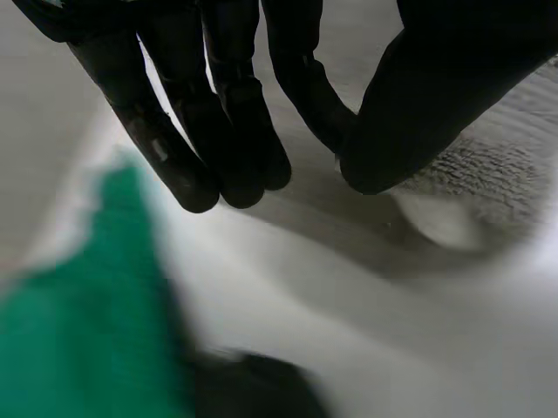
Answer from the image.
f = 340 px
Has the spot at pixel (27,165) got more than 0.7 m of space between it and the camera? Return a boolean.
Answer: False
Which is further into the scene, the spot at pixel (59,120) or the spot at pixel (144,229)?
Answer: spot at pixel (59,120)
What's the camera depth reading for the spot at pixel (16,143), in m?
Answer: 0.515
Report the depth value at the spot at pixel (10,97). Give it in m.
Answer: 0.496
